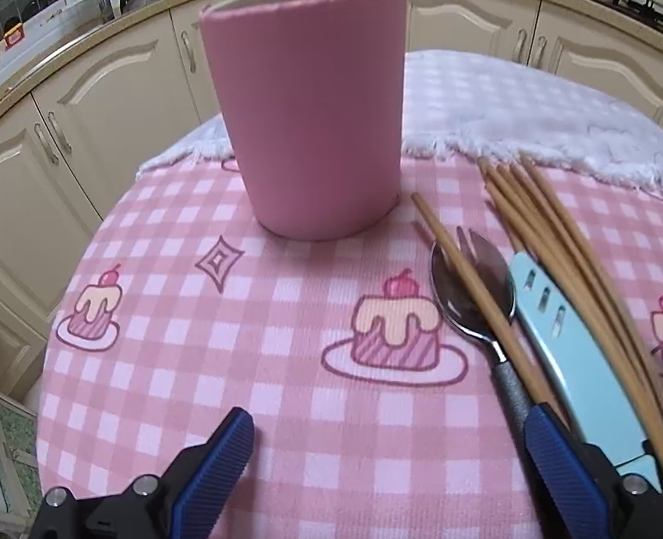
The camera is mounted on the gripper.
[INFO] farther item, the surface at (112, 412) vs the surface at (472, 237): the surface at (472, 237)
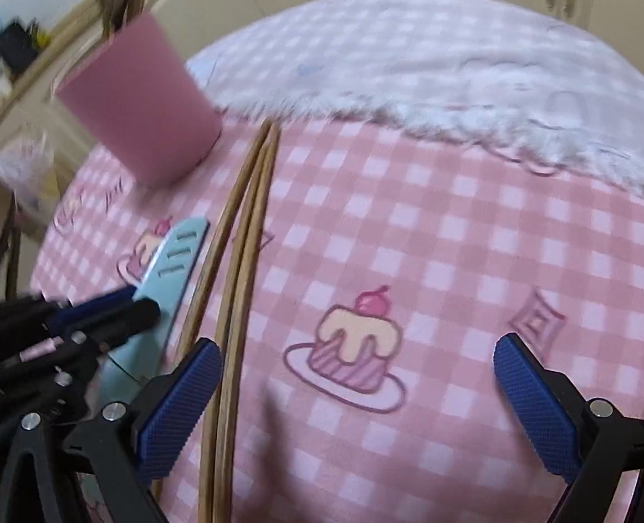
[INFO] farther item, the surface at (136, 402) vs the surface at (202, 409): the surface at (202, 409)
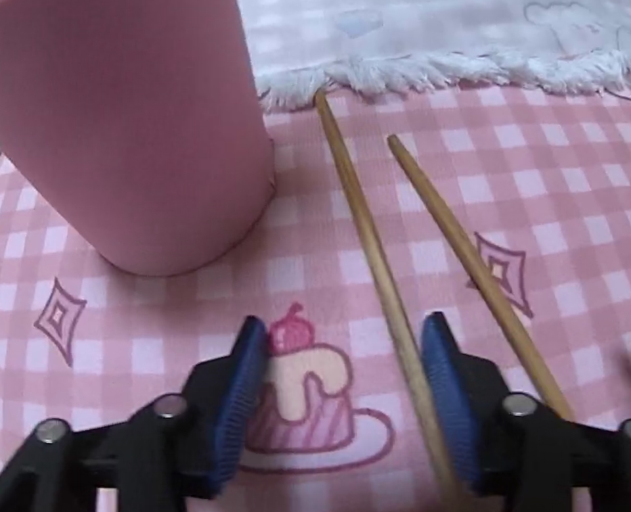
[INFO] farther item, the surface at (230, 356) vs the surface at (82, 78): the surface at (230, 356)
